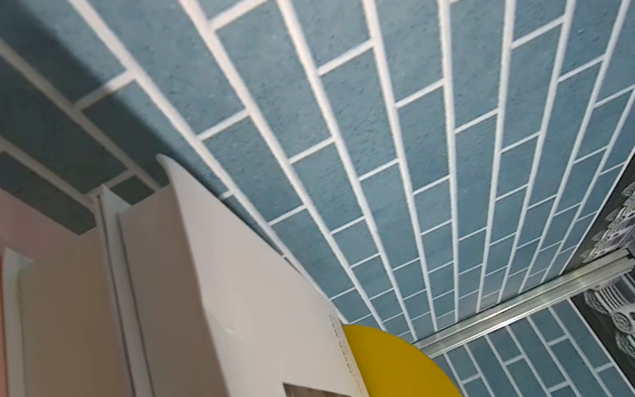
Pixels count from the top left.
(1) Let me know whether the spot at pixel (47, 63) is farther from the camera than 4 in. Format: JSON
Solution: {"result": true}
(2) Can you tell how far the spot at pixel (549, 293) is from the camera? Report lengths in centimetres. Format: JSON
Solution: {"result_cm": 92.8}
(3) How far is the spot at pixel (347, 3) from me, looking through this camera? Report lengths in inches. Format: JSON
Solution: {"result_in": 10.0}
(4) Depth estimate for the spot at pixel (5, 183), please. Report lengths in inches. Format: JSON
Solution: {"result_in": 10.1}
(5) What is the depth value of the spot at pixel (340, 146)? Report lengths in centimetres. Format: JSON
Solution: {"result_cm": 35.1}
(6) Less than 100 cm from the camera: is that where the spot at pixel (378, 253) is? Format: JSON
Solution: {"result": true}
